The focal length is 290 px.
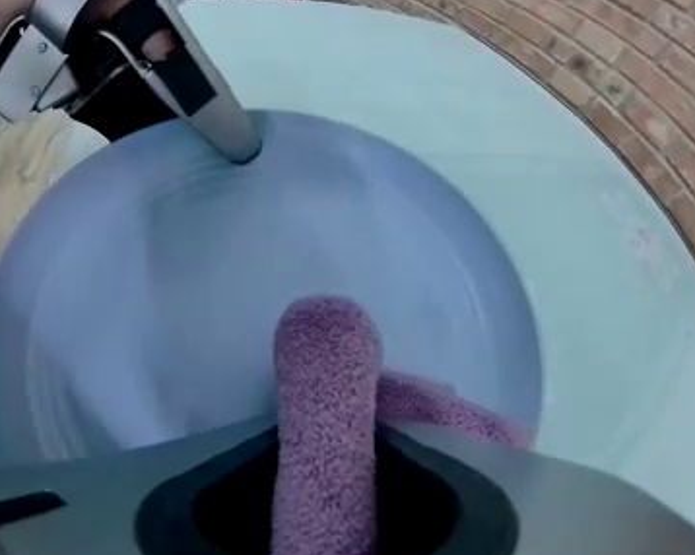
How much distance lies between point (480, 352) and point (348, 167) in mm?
128

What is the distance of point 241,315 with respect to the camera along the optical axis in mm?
132

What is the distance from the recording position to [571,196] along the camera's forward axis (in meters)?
0.27

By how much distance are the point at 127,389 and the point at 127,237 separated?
0.08 metres

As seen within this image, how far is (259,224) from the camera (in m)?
0.15

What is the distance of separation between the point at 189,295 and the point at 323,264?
2.70 inches

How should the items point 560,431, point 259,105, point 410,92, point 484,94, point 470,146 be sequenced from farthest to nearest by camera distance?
point 484,94 > point 410,92 > point 470,146 > point 259,105 > point 560,431

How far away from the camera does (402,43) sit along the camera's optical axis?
0.40 metres

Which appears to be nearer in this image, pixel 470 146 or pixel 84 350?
pixel 84 350

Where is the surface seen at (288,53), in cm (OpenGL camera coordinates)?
(-6.9, 27.1, -29.6)

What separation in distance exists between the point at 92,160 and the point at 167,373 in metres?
0.11

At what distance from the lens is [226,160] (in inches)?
6.13

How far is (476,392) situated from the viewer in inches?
5.22

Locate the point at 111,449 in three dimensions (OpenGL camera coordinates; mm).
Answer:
(-94, -71, -89)

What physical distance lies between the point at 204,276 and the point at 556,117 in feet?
1.84

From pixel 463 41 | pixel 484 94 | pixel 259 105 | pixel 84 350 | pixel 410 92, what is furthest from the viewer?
pixel 463 41

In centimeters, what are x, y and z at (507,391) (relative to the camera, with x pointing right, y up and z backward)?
(7.9, -5.6, -13.1)

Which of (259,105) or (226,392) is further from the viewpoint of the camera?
(259,105)

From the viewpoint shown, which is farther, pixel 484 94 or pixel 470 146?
pixel 484 94

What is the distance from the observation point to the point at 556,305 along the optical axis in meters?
0.18

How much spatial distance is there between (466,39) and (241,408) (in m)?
0.82

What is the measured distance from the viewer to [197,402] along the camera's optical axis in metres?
0.11

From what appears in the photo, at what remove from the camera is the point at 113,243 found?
126 mm
